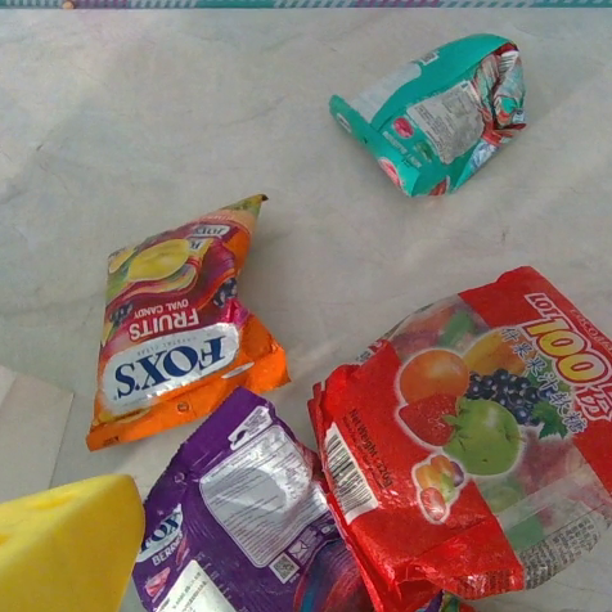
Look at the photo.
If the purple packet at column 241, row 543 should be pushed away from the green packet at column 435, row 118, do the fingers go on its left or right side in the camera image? right
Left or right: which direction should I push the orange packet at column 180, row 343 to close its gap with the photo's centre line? right
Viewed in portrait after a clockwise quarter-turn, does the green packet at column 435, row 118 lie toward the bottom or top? bottom
